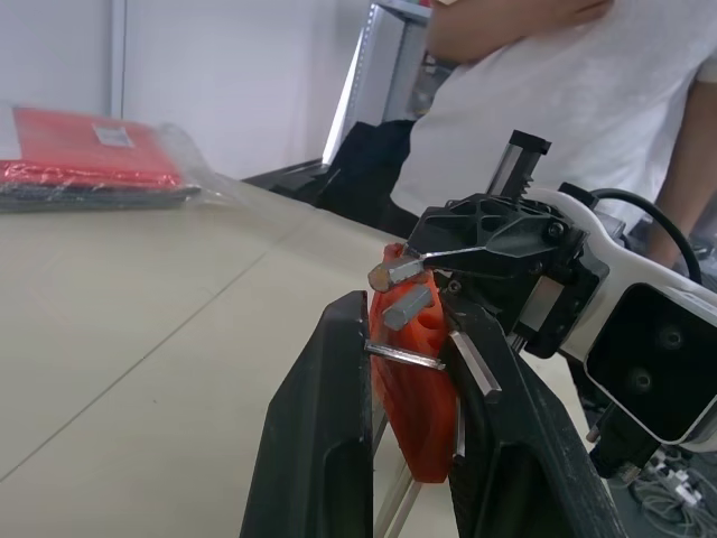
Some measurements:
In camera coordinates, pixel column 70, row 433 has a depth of 27 centimetres.
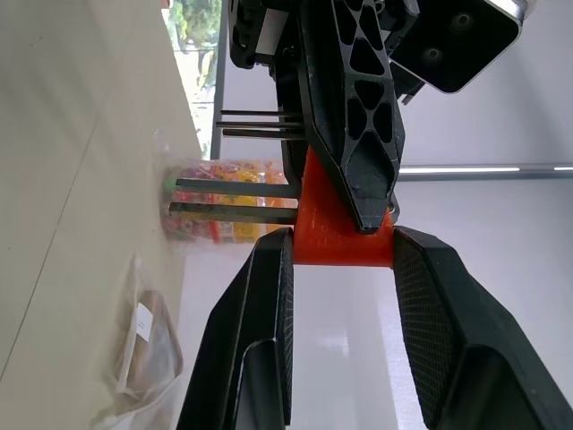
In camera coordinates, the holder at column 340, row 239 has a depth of 10 centimetres.
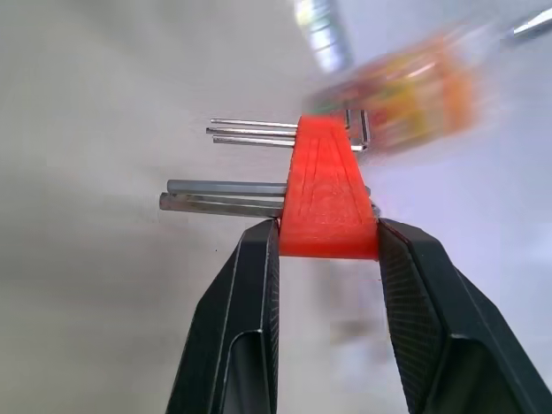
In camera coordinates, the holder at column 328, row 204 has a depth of 10 centimetres.
